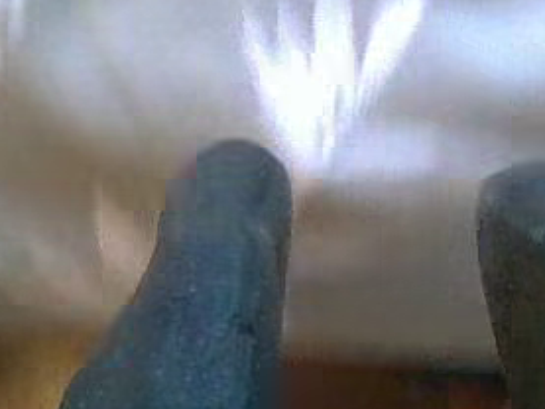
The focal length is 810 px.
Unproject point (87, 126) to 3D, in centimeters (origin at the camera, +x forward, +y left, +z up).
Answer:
(20.2, 4.6, 2.0)

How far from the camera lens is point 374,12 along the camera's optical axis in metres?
0.187

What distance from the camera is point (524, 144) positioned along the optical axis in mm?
180

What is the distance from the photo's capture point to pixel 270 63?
0.626 ft

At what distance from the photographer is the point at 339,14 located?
0.617 feet

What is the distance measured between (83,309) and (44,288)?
0.041ft

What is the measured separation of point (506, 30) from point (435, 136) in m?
0.030

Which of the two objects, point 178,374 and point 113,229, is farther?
point 113,229

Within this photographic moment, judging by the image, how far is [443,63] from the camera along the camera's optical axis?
184 mm

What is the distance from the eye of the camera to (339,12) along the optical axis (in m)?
0.188

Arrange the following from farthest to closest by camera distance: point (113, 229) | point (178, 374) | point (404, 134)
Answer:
point (113, 229), point (404, 134), point (178, 374)

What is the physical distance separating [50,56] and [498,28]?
0.110 metres

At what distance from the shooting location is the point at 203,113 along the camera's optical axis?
0.195 m

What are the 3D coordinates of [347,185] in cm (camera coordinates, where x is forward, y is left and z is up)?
(19.0, -1.8, 0.5)

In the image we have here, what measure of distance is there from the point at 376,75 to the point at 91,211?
0.082 m

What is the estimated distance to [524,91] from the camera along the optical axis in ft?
0.590

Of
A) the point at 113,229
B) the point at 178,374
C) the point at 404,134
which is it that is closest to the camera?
the point at 178,374

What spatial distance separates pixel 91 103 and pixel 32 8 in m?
0.028

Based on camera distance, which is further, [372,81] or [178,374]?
[372,81]

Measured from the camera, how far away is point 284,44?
190 mm

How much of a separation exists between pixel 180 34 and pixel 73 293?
3.23 inches

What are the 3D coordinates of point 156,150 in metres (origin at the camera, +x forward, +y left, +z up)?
(0.199, 0.029, 0.014)
